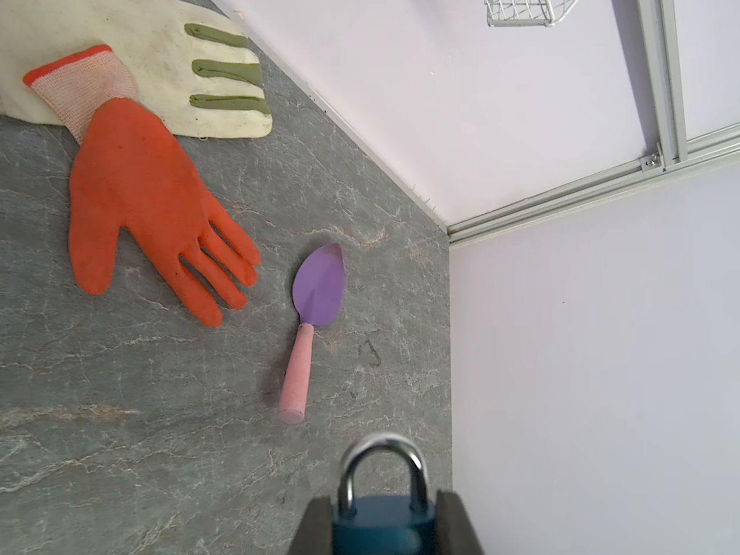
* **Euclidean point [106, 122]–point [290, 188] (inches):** 8.0
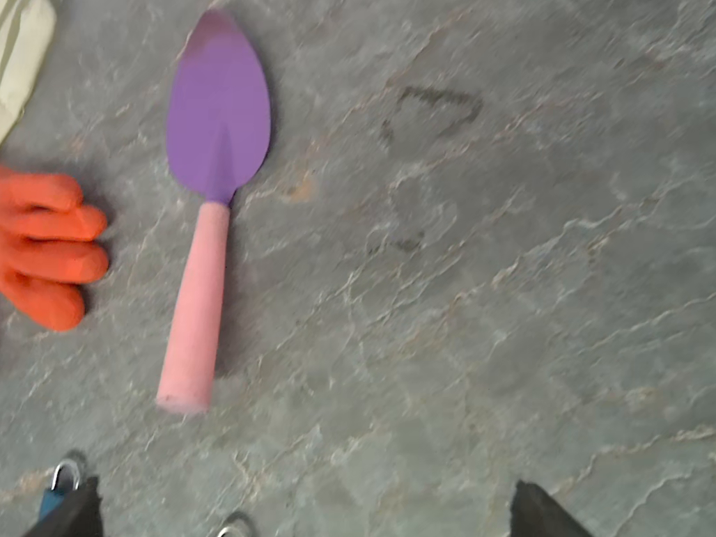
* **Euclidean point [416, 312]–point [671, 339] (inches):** 3.8
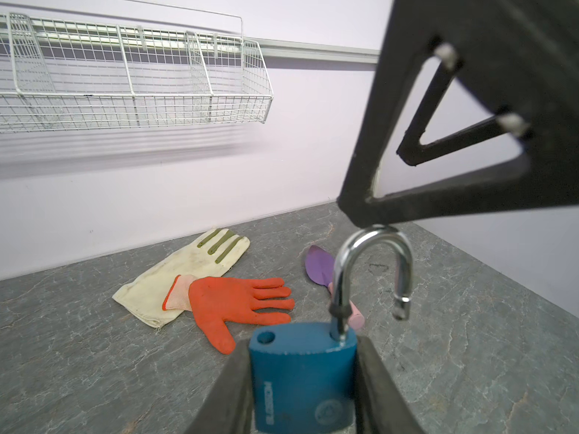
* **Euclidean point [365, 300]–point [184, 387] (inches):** 12.1
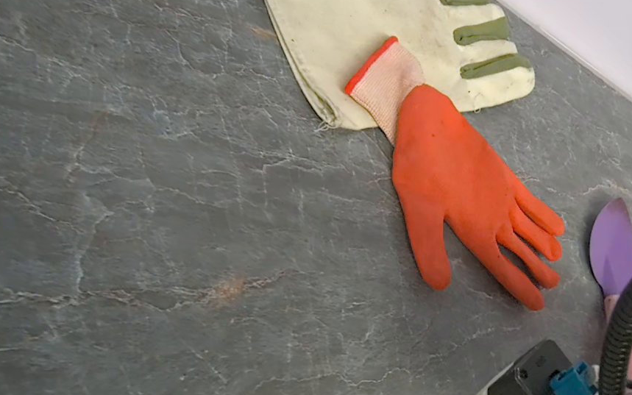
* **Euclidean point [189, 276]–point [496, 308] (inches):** 8.2
